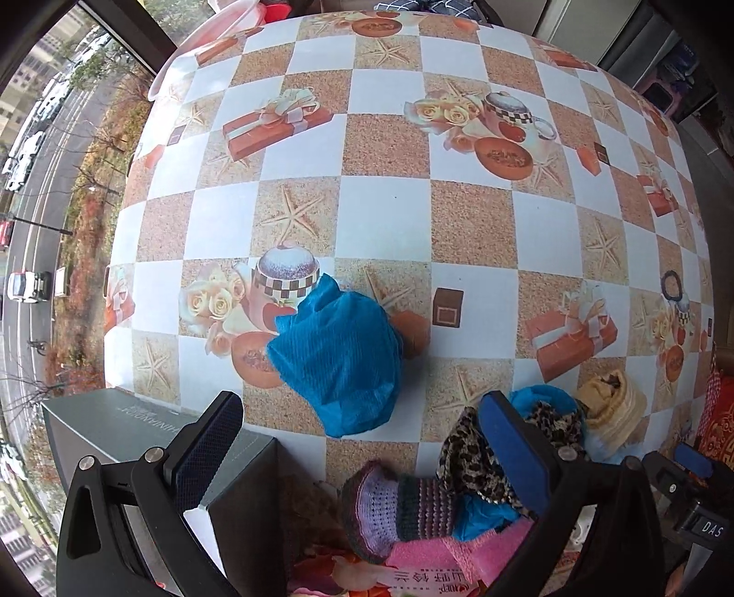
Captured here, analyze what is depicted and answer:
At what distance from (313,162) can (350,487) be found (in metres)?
0.232

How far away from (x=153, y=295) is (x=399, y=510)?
25.6 centimetres

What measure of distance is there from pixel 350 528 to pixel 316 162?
10.24 inches

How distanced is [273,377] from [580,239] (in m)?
0.265

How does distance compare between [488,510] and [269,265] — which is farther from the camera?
[269,265]

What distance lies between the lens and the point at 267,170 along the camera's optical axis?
0.196 metres

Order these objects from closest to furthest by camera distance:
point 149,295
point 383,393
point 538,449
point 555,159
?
point 538,449, point 383,393, point 555,159, point 149,295

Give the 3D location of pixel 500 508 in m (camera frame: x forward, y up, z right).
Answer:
(0.134, -0.127, 0.092)

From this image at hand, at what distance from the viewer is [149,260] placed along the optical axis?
0.669ft

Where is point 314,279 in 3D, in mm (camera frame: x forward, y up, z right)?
(190, 23, -31)

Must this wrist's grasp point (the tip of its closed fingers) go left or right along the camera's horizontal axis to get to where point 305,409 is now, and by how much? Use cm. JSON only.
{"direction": "left", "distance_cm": 3.8}

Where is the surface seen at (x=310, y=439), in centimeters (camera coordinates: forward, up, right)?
(18.8, -9.1, -3.6)

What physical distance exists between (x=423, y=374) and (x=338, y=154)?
6.83 inches

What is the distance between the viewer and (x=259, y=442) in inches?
7.03

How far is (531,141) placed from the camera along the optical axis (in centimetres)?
17.7

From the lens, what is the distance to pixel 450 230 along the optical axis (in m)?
0.184

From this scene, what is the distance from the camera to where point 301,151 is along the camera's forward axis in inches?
7.62

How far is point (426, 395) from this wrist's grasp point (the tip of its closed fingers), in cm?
7.2

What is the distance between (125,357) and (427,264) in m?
0.290

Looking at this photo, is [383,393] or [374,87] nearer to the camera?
[383,393]

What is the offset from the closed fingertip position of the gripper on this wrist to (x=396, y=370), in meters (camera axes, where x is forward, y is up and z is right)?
(0.010, 0.006, 0.019)

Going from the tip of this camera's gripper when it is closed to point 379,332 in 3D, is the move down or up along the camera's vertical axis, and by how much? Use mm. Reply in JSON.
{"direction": "up", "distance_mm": 26}

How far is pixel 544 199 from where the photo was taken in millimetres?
177

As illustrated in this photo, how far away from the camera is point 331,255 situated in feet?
0.624

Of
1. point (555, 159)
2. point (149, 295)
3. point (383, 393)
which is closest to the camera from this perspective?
point (383, 393)

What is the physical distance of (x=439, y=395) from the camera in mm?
182

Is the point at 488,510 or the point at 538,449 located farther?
the point at 488,510
